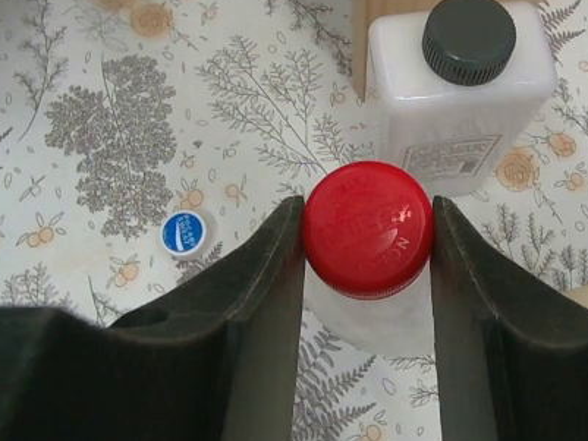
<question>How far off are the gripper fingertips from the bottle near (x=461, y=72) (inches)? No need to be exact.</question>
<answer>4in</answer>
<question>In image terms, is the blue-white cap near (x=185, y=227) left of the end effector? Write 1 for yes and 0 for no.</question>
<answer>1</answer>
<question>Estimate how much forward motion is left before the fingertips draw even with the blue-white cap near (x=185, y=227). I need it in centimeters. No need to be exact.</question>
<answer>10cm</answer>
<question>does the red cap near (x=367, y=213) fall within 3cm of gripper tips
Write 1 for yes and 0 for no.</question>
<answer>1</answer>
